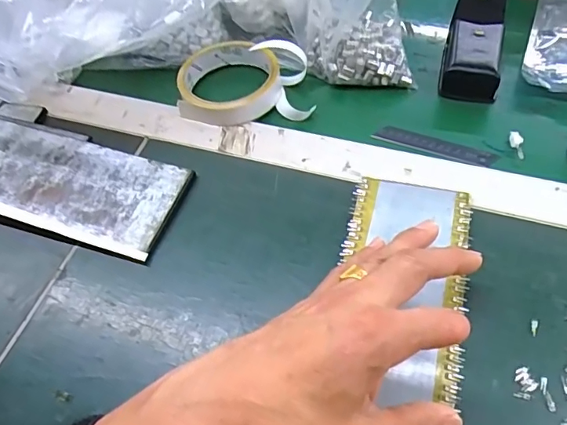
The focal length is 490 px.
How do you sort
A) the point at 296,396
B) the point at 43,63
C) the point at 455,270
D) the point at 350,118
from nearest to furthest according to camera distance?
the point at 296,396, the point at 455,270, the point at 43,63, the point at 350,118

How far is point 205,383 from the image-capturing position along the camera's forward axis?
0.227m

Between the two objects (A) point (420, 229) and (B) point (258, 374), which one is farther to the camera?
(A) point (420, 229)

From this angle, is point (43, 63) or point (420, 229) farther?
point (43, 63)

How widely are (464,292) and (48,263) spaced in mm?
297

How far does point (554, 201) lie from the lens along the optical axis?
0.352 metres

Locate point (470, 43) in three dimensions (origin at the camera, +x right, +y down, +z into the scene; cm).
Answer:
(16.4, -14.8, 42.3)

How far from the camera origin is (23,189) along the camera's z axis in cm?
40.2

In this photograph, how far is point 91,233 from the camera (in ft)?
1.238

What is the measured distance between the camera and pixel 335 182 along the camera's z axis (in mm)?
377

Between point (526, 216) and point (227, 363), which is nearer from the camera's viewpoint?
point (227, 363)

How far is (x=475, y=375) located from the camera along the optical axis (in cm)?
29.3

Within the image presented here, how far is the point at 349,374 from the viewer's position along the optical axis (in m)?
0.218

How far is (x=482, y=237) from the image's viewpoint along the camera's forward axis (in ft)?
1.120

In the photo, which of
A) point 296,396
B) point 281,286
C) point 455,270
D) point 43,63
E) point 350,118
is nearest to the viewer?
point 296,396

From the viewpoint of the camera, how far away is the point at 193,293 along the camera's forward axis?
34.7cm

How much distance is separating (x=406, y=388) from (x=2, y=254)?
312 millimetres

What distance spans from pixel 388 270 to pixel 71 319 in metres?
0.222

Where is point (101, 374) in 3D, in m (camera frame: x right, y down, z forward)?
(-0.114, 0.102, 0.319)

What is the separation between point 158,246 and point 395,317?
20.4 centimetres

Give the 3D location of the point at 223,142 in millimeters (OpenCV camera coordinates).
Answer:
(-51, -60, 423)

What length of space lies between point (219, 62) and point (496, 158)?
273mm

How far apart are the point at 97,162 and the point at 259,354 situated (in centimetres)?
25.3
